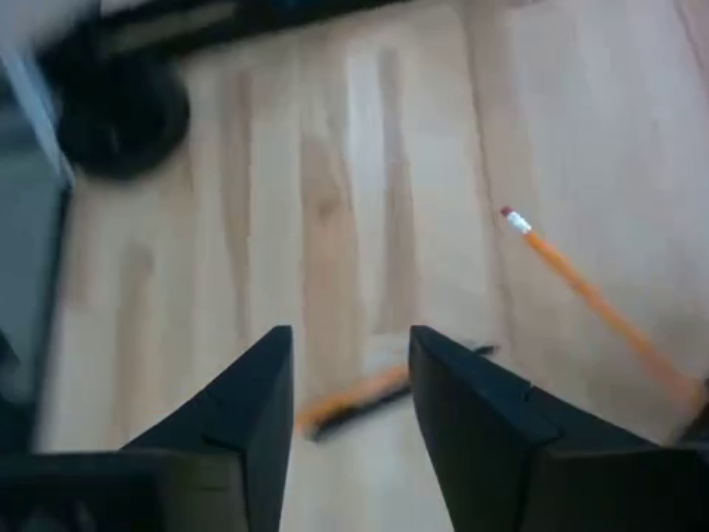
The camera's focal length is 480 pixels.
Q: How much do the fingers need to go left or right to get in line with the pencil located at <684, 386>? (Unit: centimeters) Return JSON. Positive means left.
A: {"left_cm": -20.9}
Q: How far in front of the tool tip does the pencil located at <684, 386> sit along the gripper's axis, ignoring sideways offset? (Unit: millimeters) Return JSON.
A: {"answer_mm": 146}
